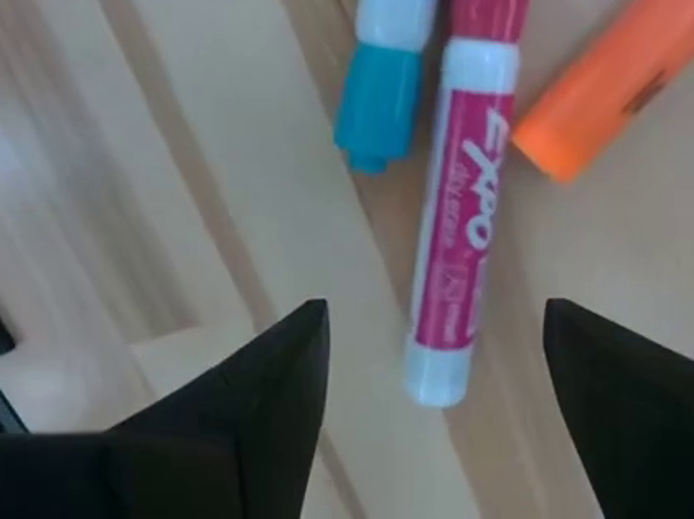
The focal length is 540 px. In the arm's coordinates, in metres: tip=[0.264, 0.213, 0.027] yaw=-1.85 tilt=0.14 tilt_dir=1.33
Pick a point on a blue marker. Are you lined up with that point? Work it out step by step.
Blue marker: pixel (393, 25)
Going straight down, the gripper lands at: (441, 275)
Offset right in the picture ≈ -0.013 m
Offset up in the picture ≈ 0.055 m
Picture right, in the arm's axes = (cos(yaw), sin(yaw)) = (cos(-1.85), sin(-1.85)) = (-0.276, -0.961)
Picture up, in the arm's axes = (-sin(yaw), cos(yaw)) = (0.961, -0.276)
Move = offset right * picture right + offset up * picture up = -0.013 * (-0.276, -0.961) + 0.055 * (0.961, -0.276) = (0.056, -0.003) m
Goal = tip + move = (0.264, 0.213) + (0.056, -0.003) = (0.320, 0.210) m
Length of the move = sqrt(0.056^2 + (-0.003)^2) = 0.056 m
Lined up (within 0.02 m)? 0.056 >= 0.02, so no
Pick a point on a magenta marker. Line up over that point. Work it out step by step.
Magenta marker: pixel (467, 208)
Going straight down, the gripper lands at: (441, 275)
Offset right in the picture ≈ 0.005 m
Offset up in the picture ≈ 0.016 m
Picture right, in the arm's axes = (cos(yaw), sin(yaw)) = (cos(-1.85), sin(-1.85)) = (-0.276, -0.961)
Picture up, in the arm's axes = (-sin(yaw), cos(yaw)) = (0.961, -0.276)
Move = offset right * picture right + offset up * picture up = 0.005 * (-0.276, -0.961) + 0.016 * (0.961, -0.276) = (0.014, -0.009) m
Goal = tip + move = (0.264, 0.213) + (0.014, -0.009) = (0.278, 0.204) m
Length of the move = sqrt(0.014^2 + (-0.009)^2) = 0.017 m
Lined up to begin with (within 0.02 m)? 0.017 < 0.02, so yes
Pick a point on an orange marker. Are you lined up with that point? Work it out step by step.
Orange marker: pixel (648, 48)
Going straight down, the gripper lands at: (441, 275)
Offset right in the picture ≈ 0.040 m
Offset up in the picture ≈ 0.051 m
Picture right, in the arm's axes = (cos(yaw), sin(yaw)) = (cos(-1.85), sin(-1.85)) = (-0.276, -0.961)
Picture up, in the arm's axes = (-sin(yaw), cos(yaw)) = (0.961, -0.276)
Move = offset right * picture right + offset up * picture up = 0.040 * (-0.276, -0.961) + 0.051 * (0.961, -0.276) = (0.038, -0.053) m
Goal = tip + move = (0.264, 0.213) + (0.038, -0.053) = (0.302, 0.160) m
Length of the move = sqrt(0.038^2 + (-0.053)^2) = 0.065 m
Lined up (within 0.02 m)? 0.065 >= 0.02, so no
